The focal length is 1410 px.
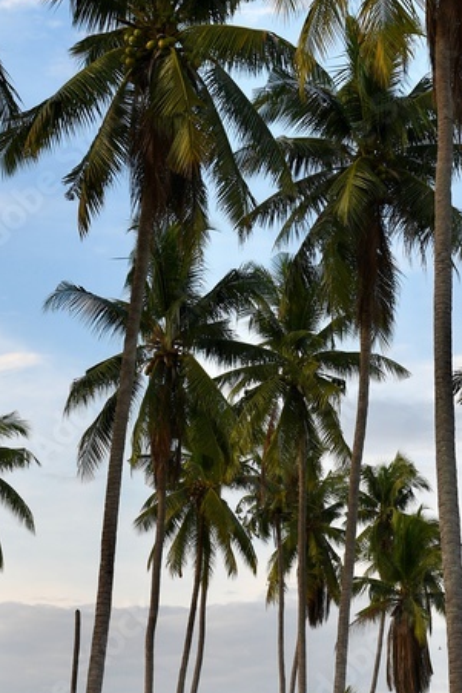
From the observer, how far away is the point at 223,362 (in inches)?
1437

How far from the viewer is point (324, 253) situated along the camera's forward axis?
104 feet

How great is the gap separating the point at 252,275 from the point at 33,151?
12.2 meters

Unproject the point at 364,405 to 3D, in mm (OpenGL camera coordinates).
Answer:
(3098, -1346, -33214)

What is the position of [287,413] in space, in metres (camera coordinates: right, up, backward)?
(1.53, -1.78, -38.69)

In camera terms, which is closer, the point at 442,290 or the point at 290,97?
the point at 442,290

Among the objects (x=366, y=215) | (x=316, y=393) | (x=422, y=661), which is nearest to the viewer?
(x=366, y=215)

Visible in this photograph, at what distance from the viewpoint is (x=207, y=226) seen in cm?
2609

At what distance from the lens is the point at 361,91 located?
31296 mm

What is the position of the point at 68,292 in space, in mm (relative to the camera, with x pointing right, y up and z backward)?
(-3795, 1269, -32816)

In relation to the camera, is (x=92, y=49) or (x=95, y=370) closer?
(x=92, y=49)

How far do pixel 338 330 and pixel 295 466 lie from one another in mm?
6494

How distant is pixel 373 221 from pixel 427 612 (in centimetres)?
2931

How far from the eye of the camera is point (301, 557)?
129 feet

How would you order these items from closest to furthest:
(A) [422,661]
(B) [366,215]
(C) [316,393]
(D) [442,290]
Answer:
(D) [442,290], (B) [366,215], (C) [316,393], (A) [422,661]

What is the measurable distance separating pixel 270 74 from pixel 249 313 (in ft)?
27.8

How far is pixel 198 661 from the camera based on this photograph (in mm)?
52082

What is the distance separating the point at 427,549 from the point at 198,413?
69.6ft

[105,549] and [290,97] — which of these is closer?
[105,549]

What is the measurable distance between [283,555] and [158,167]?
3064 centimetres

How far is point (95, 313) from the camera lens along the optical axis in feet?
107

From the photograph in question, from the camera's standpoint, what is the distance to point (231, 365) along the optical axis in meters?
37.0

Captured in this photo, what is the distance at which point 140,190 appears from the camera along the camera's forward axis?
24903 millimetres
